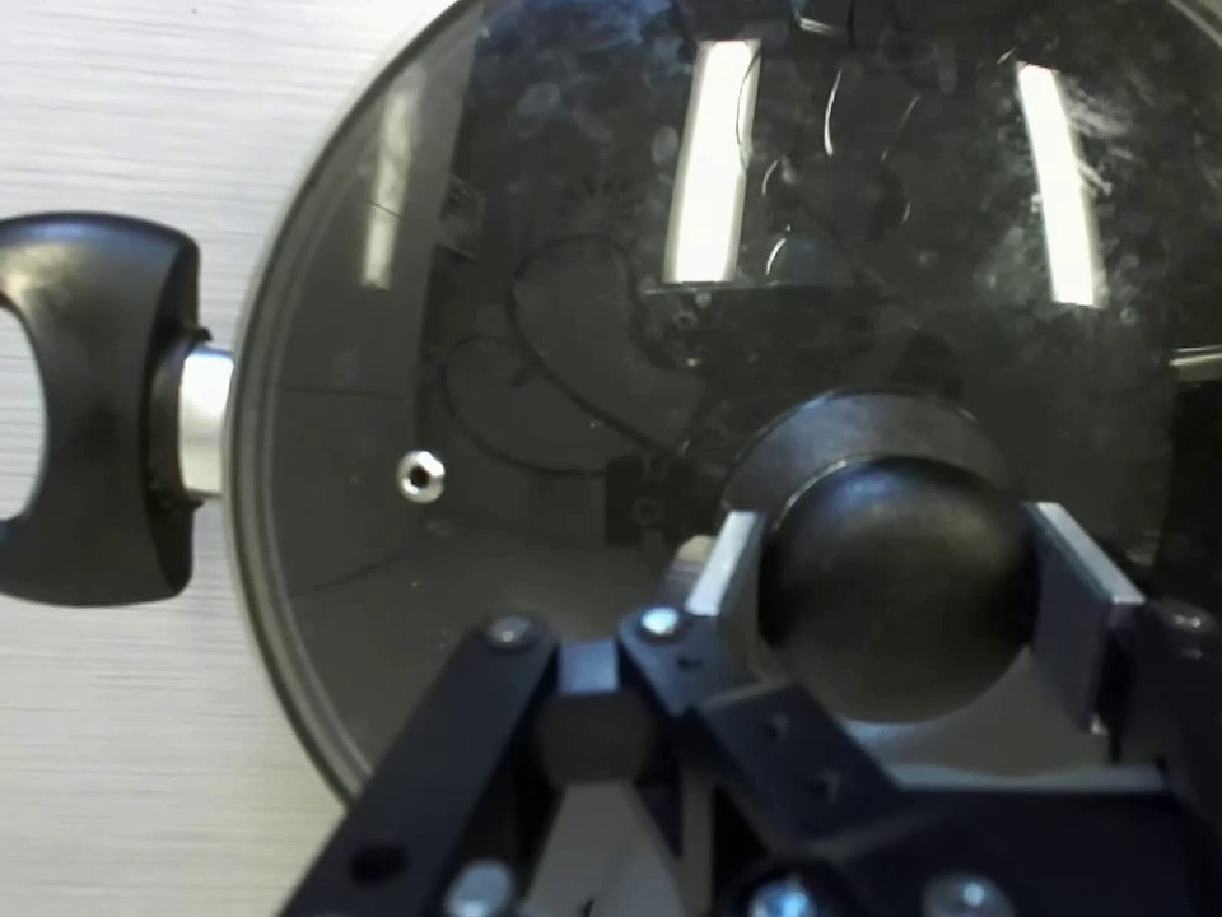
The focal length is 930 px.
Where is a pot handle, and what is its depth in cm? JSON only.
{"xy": [102, 408], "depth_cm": 19.4}
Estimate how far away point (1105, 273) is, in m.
0.19
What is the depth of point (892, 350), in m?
0.18
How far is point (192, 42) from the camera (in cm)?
27.7
